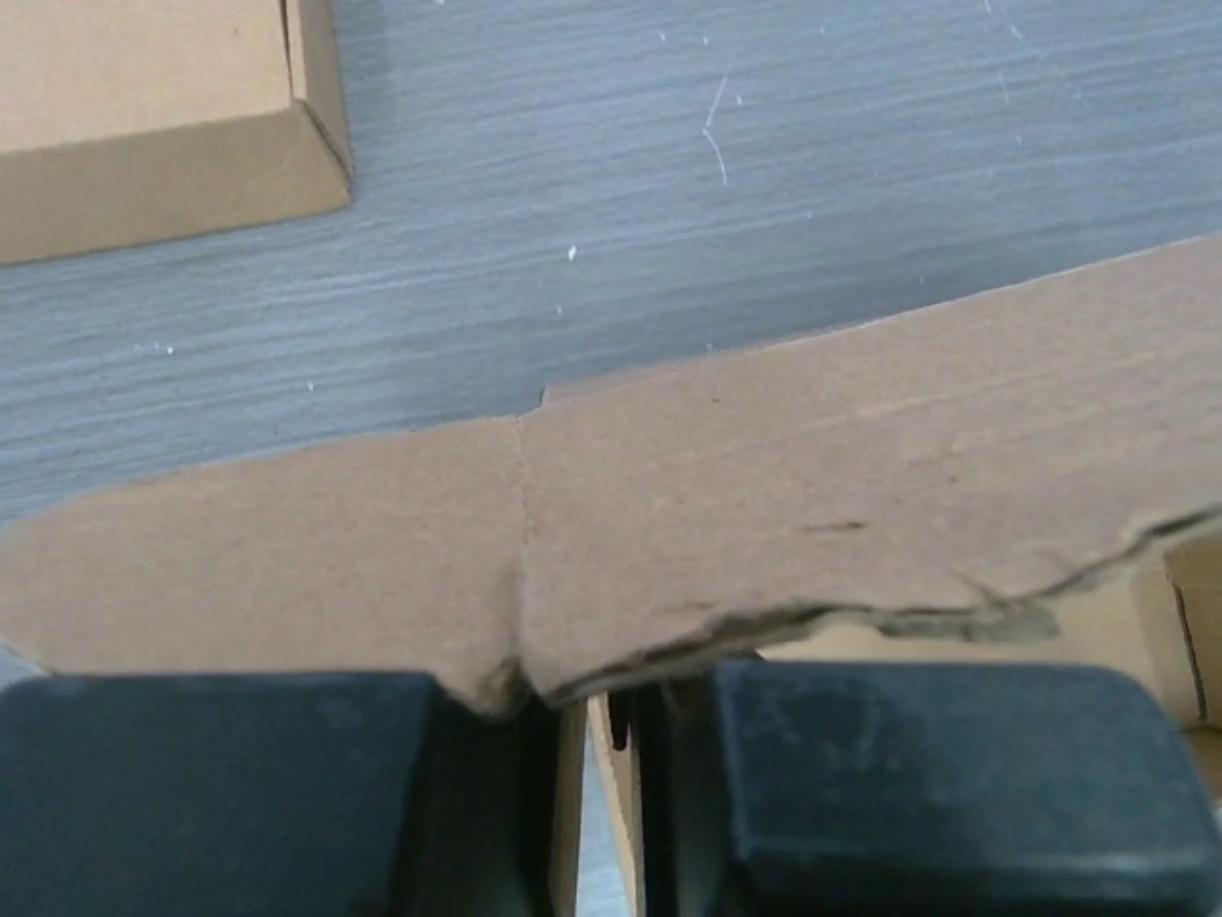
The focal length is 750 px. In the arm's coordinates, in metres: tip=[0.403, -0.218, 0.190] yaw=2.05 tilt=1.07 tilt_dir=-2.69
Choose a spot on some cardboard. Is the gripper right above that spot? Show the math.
Cardboard: at (159, 119)
Going straight down, the gripper lands at: (587, 578)
Gap right in the image ≈ -0.167 m
Gap up in the image ≈ 0.169 m
Image right, in the arm's axes = (cos(yaw), sin(yaw)) = (cos(2.05), sin(2.05)) = (-0.461, 0.887)
Image up, in the arm's axes = (-sin(yaw), cos(yaw)) = (-0.887, -0.461)
Move = gap right × image right + gap up × image up = -0.167 × (-0.461, 0.887) + 0.169 × (-0.887, -0.461) = (-0.073, -0.226) m
New position = tip + move = (0.403, -0.218) + (-0.073, -0.226) = (0.330, -0.444) m
Length of the move = √((-0.073)² + (-0.226)²) = 0.237 m
Lined up (within 0.02 m)? 0.237 ≥ 0.02, so no
